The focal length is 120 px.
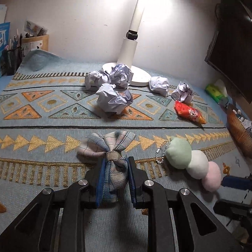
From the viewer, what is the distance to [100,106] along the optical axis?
0.205m

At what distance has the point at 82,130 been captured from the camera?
159 mm

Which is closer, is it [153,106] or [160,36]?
[153,106]

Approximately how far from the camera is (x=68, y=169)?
0.377 ft

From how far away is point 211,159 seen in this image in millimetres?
187

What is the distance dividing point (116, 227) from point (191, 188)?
11.5cm

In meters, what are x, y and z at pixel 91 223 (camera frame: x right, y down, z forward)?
(-0.031, 0.093, 0.082)

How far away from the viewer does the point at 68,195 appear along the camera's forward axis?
6.0cm

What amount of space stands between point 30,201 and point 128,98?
0.200m

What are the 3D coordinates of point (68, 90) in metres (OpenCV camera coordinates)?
(-0.118, -0.075, 0.220)

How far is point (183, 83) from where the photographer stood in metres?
0.309

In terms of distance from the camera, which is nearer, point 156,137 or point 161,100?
point 156,137

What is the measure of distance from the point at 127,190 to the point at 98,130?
9.1cm

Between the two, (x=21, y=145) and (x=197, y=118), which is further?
(x=197, y=118)

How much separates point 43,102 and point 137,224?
0.776 ft

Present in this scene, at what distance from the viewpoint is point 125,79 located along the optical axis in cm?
24.4

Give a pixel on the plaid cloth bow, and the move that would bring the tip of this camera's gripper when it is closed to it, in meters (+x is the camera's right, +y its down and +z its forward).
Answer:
(109, 153), offset (-0.005, -0.011, -0.013)

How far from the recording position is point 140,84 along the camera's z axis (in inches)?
11.71
